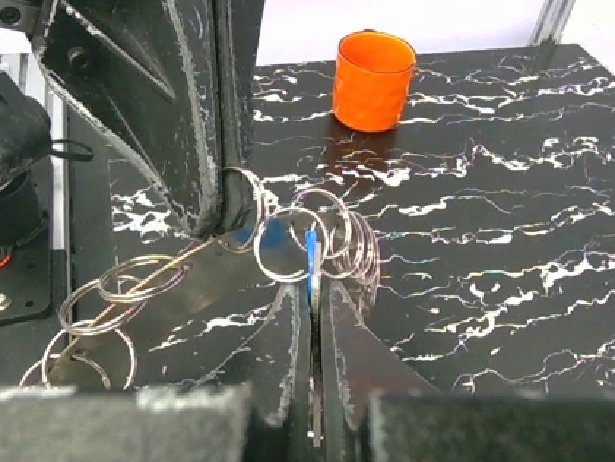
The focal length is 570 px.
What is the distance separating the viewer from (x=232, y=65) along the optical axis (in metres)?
0.153

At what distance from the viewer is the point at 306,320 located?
0.114 metres

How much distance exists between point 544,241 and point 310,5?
437 mm

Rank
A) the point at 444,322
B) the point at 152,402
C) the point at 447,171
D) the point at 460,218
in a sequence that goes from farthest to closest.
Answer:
the point at 447,171 > the point at 460,218 > the point at 444,322 > the point at 152,402

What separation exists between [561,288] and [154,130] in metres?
0.467

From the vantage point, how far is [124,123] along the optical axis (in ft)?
0.556

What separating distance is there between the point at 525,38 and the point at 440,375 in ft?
2.177

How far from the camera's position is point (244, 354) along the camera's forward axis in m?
0.095

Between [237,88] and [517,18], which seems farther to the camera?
[517,18]

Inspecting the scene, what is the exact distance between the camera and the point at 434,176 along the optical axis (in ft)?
2.032

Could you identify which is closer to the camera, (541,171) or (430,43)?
(541,171)

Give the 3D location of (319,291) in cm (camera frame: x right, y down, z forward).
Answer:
(0.3, 1.4, 13.2)

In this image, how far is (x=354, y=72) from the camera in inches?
23.97

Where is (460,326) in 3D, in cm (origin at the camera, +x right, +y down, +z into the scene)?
(13.1, 8.2, 48.7)

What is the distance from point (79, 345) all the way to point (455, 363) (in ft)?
0.966

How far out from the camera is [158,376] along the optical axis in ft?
1.429

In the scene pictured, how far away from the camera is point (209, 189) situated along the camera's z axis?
0.480ft

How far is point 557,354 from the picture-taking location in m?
0.477

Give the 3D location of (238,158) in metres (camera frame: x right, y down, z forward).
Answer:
(-0.018, -0.019, 0.150)

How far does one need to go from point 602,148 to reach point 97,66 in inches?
26.13

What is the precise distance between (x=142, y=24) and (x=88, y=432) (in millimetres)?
149

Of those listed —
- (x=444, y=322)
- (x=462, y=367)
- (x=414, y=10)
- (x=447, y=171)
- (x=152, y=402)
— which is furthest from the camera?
(x=414, y=10)
